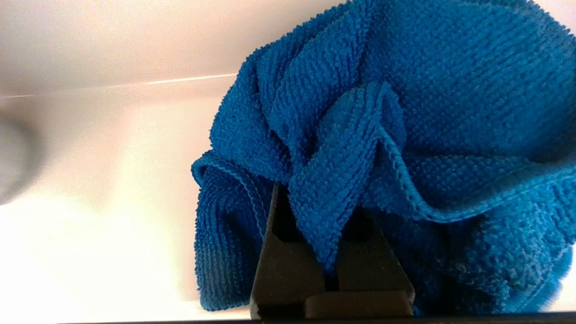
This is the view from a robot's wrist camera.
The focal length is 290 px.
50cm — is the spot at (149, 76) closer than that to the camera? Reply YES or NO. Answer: YES
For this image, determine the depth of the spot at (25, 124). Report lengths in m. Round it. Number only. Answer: 0.28
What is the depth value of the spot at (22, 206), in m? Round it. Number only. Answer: 0.26
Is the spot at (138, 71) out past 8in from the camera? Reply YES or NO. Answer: YES
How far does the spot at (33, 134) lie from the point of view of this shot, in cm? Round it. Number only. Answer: 28
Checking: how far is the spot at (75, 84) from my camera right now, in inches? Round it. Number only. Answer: 11
